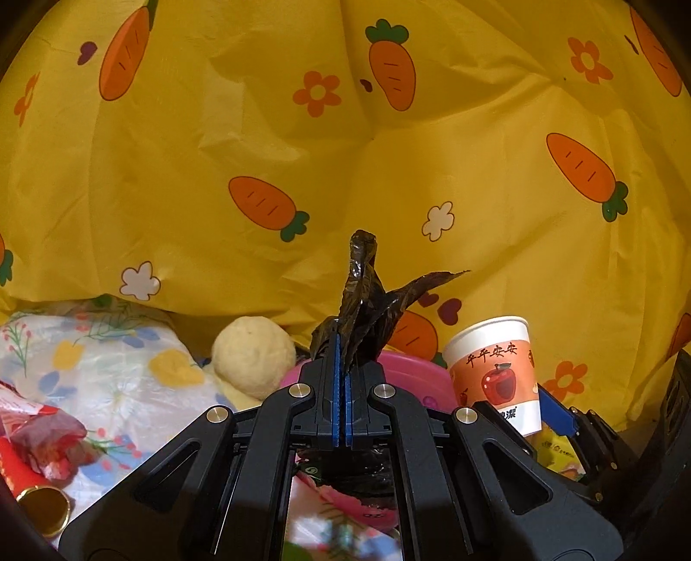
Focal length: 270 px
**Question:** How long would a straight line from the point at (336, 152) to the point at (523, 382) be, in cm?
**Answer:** 45.4 cm.

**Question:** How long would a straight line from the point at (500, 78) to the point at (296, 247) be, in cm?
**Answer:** 48.3 cm.

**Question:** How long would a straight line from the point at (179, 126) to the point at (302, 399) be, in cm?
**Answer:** 40.6 cm.

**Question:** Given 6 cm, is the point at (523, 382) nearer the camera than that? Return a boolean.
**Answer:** False

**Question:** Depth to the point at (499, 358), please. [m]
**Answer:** 0.134 m.

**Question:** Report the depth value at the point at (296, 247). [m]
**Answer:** 0.503 m.

